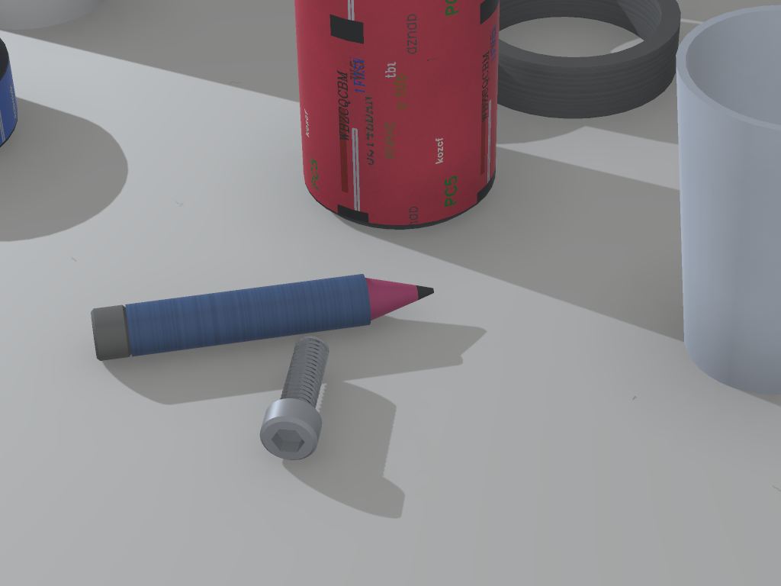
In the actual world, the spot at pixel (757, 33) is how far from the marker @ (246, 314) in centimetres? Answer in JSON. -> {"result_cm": 19.3}
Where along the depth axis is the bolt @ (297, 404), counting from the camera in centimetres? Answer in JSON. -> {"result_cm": 57.8}
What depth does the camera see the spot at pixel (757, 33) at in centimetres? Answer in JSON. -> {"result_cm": 59.1}
